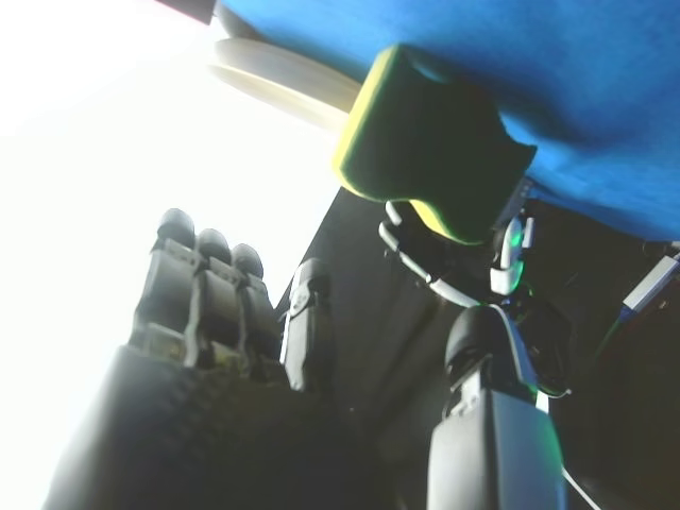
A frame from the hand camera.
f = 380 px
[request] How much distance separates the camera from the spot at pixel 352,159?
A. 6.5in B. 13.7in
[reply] A.
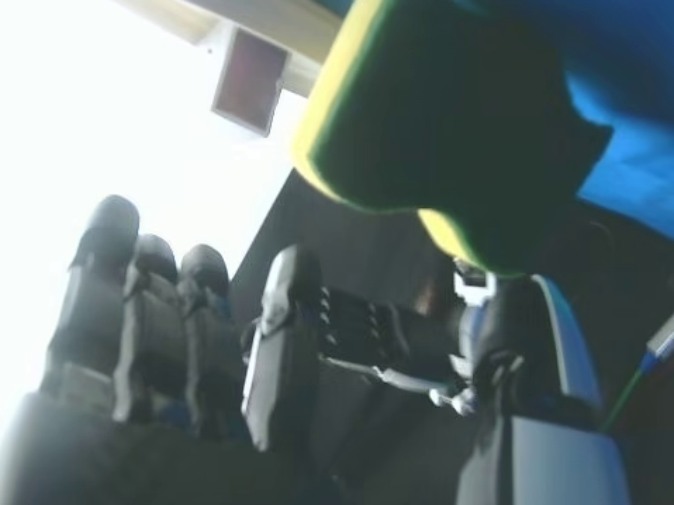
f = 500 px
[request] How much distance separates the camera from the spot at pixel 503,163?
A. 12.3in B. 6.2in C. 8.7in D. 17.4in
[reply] B.
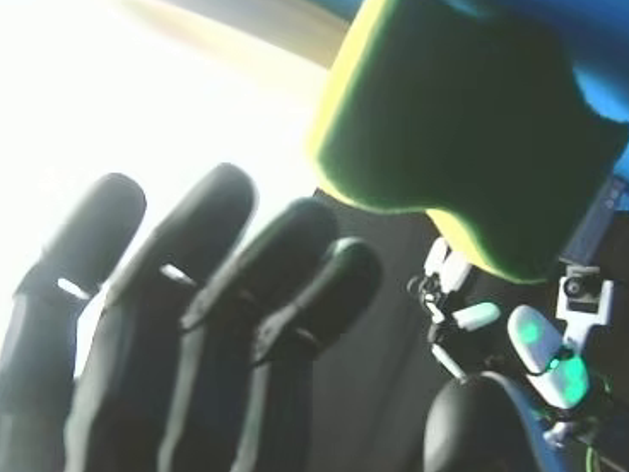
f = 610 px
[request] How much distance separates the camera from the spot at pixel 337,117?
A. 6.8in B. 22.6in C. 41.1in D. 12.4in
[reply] A.
